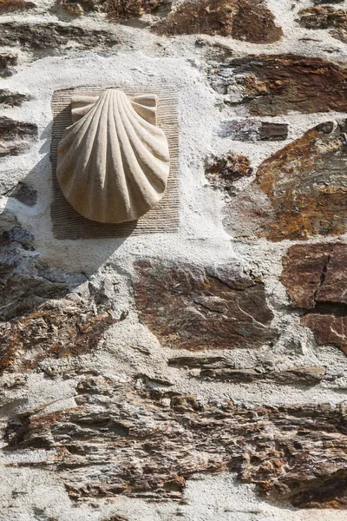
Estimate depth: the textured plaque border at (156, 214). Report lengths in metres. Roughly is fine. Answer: 2.00 metres
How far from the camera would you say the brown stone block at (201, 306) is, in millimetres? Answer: 1953 millimetres
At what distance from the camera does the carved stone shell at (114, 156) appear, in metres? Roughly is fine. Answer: 1.91 metres
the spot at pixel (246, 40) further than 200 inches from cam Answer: no
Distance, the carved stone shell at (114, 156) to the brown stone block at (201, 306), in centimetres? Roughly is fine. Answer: 29 centimetres
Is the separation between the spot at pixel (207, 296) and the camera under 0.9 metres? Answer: no
